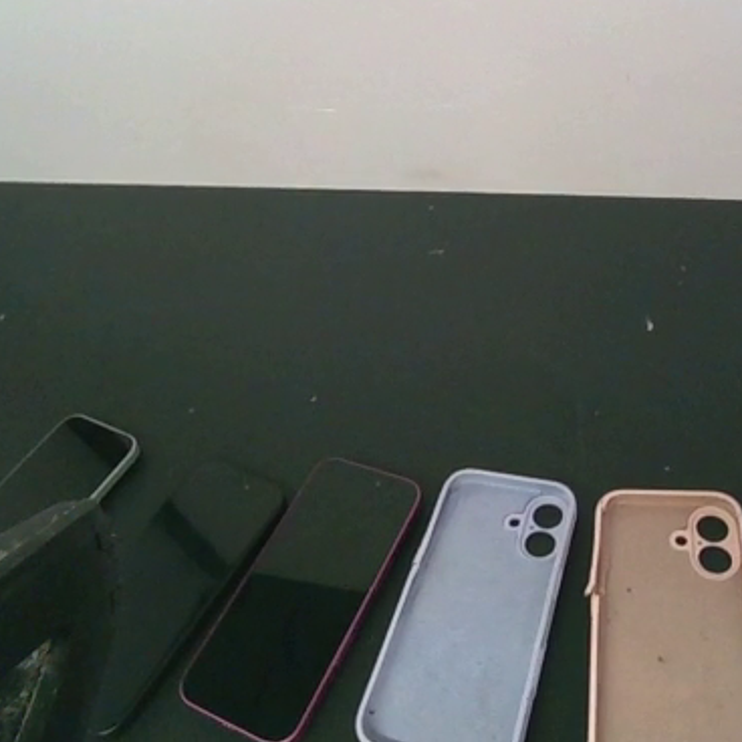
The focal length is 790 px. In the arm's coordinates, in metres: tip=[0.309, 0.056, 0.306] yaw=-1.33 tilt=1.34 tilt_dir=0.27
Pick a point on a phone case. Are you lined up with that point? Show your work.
Phone case: pixel (454, 678)
Going straight down, the gripper lands: below the picture
Error right in the picture ≈ -0.052 m
Error up in the picture ≈ 0.111 m
Picture right, in the arm's axes = (cos(yaw), sin(yaw)) = (cos(-1.33), sin(-1.33)) = (0.238, -0.971)
Picture up, in the arm's axes = (-sin(yaw), cos(yaw)) = (0.971, 0.238)
Move = error right × picture right + error up × picture up = -0.052 × (0.238, -0.971) + 0.111 × (0.971, 0.238) = (0.095, 0.077) m
Target = tip + move = (0.309, 0.056) + (0.095, 0.077) = (0.404, 0.133) m
Length of the move = √(0.095² + 0.077²) = 0.122 m
Lined up (within 0.02 m)? 0.122 ≥ 0.02, so no
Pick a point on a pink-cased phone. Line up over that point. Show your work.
Pink-cased phone: pixel (261, 668)
Going straight down, the gripper lands: below the picture
Error right in the picture ≈ -0.148 m
Error up in the picture ≈ 0.118 m
Picture right, in the arm's axes = (cos(yaw), sin(yaw)) = (cos(-1.33), sin(-1.33)) = (0.238, -0.971)
Picture up, in the arm's axes = (-sin(yaw), cos(yaw)) = (0.971, 0.238)
Move = error right × picture right + error up × picture up = -0.148 × (0.238, -0.971) + 0.118 × (0.971, 0.238) = (0.079, 0.172) m
Target = tip + move = (0.309, 0.056) + (0.079, 0.172) = (0.388, 0.228) m
Length of the move = √(0.079² + 0.172²) = 0.189 m
Lined up before moving (within 0.02 m)? 0.189 ≥ 0.02, so no
